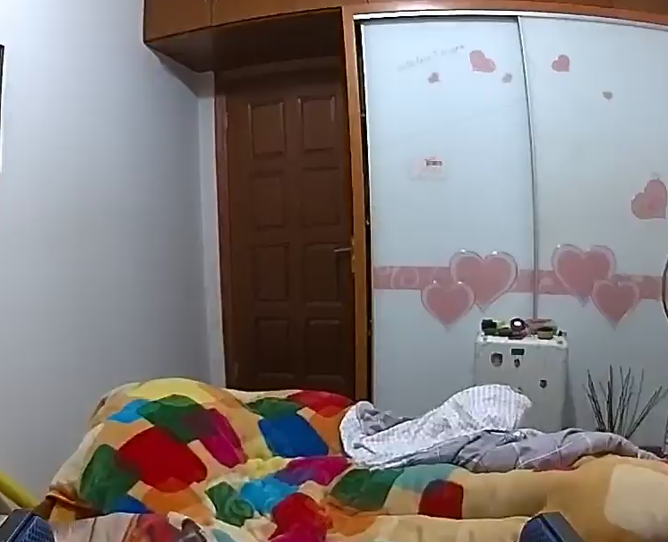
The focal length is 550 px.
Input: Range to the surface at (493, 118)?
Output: 2.22 metres
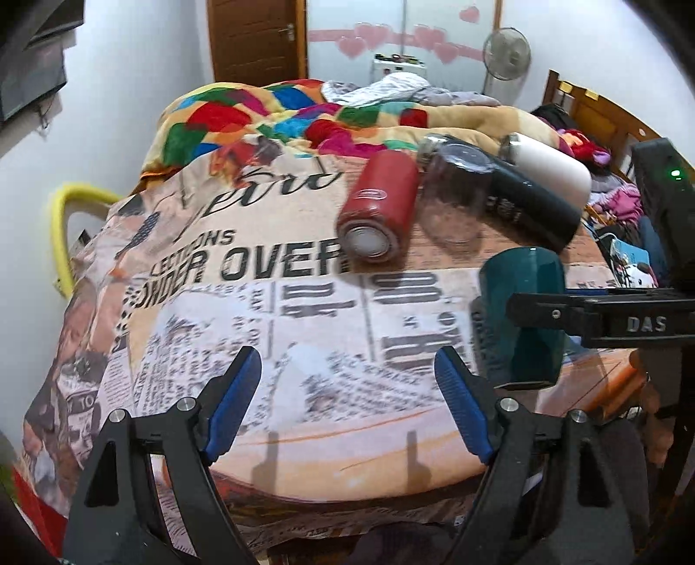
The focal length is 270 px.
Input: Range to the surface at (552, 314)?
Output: 0.11 metres
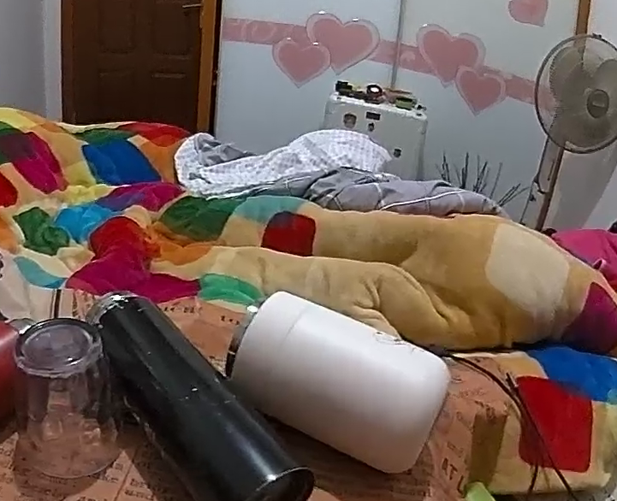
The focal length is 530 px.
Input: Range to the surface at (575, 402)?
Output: 0.57 metres
